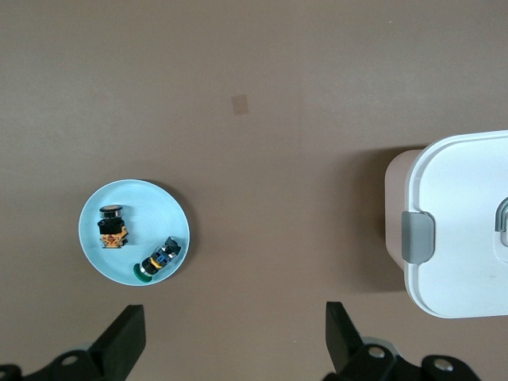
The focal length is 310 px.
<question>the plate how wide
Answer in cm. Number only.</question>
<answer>18.5</answer>
